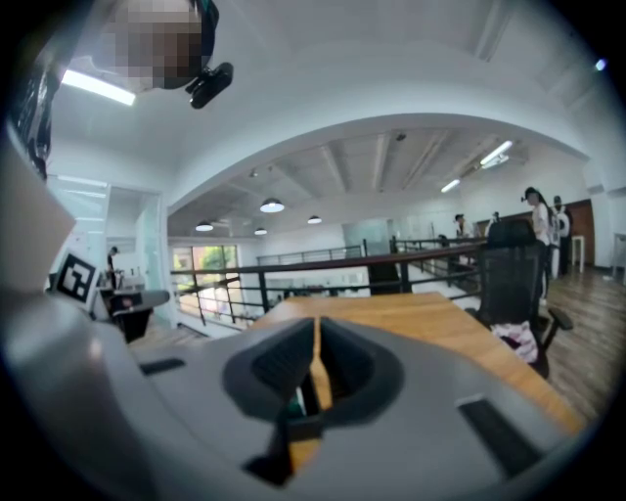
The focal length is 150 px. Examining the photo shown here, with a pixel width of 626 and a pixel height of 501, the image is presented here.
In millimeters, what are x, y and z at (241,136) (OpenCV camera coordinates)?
(-920, -1323, 1425)

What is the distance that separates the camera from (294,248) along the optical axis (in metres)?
7.28

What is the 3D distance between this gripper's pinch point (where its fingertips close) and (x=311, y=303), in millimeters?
825

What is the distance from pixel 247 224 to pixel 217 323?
497.6cm

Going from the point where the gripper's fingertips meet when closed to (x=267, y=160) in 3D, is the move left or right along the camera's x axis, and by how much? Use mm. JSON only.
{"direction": "left", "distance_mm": 553}

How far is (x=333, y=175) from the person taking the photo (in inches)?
193.82

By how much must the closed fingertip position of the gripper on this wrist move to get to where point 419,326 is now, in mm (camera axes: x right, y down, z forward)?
(407, 263, 361)

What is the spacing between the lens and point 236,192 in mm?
4898

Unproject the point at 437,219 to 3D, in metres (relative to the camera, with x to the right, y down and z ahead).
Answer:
(5.145, -1.112, 5.215)

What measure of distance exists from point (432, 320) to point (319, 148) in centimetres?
410.3

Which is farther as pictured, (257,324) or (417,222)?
(417,222)

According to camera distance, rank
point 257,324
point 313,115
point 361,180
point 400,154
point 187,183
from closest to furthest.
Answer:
1. point 257,324
2. point 313,115
3. point 187,183
4. point 400,154
5. point 361,180

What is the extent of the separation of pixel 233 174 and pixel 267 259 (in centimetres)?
645.4

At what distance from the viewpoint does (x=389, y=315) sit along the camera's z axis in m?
0.60

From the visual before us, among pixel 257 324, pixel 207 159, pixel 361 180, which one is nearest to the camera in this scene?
pixel 257 324

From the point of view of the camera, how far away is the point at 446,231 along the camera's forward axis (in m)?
5.05

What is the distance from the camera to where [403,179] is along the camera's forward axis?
512.8 centimetres

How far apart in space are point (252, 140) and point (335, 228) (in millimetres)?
5627

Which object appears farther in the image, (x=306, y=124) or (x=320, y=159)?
(x=320, y=159)

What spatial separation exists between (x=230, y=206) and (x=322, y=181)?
13.540ft

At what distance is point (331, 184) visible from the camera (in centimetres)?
554.8

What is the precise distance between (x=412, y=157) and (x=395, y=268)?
3.86 metres

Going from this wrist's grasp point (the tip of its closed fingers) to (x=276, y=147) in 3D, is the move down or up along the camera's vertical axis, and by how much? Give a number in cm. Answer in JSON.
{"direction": "up", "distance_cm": 104.1}

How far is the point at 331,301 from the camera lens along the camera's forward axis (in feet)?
2.85

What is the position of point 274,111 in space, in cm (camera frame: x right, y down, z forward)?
(-48.4, -152.5, 128.7)

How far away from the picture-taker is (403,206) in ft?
18.86

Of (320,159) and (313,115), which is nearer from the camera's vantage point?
(313,115)
